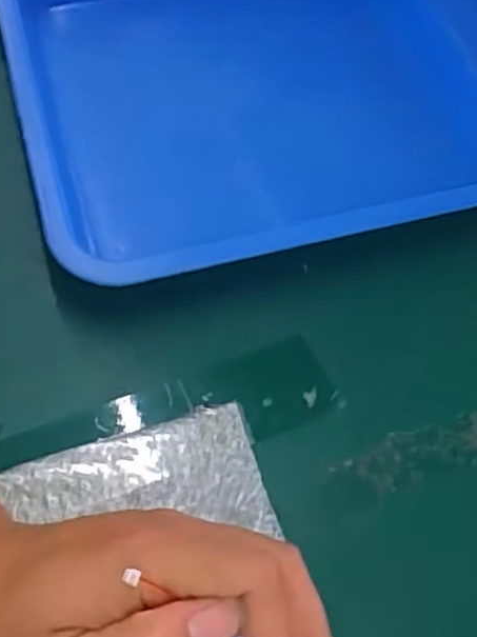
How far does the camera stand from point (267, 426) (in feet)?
1.168

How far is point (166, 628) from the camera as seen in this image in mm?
232

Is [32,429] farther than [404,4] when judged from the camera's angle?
No

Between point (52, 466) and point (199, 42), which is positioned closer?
point (52, 466)

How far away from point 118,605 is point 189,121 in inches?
17.14

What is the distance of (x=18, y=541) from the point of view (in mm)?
267

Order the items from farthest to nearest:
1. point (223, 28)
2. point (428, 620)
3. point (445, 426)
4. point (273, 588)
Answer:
point (223, 28) → point (445, 426) → point (428, 620) → point (273, 588)

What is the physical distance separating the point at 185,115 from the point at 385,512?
0.371 m

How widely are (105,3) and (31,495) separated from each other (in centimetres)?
33.8

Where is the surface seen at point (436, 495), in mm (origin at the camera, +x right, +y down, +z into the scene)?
(92, 82, 351)

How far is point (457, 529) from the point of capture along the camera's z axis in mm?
345

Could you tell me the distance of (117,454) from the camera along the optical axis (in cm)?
34.0

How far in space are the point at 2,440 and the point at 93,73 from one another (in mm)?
312

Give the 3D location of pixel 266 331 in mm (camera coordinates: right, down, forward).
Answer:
(15, 6, 378)

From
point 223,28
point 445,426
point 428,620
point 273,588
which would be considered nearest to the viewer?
point 273,588

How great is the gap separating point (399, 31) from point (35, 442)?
41.5cm

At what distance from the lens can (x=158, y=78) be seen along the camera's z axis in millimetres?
559

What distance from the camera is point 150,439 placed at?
1.127 ft

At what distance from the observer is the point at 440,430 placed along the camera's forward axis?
364 mm

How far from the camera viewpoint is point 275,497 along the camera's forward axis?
1.125 feet

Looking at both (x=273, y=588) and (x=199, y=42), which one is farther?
(x=199, y=42)

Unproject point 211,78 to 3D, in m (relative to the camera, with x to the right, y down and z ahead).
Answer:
(-0.022, -0.193, 0.562)

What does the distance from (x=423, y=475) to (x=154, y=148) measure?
0.376 metres
